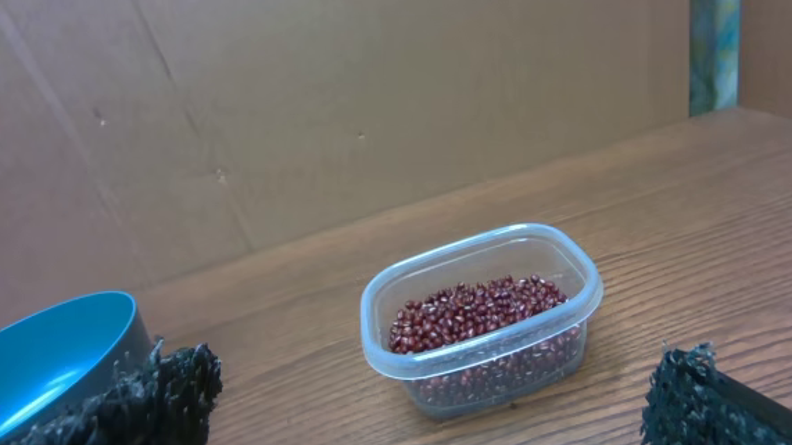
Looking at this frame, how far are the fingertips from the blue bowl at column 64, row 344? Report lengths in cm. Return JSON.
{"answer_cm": 43.1}
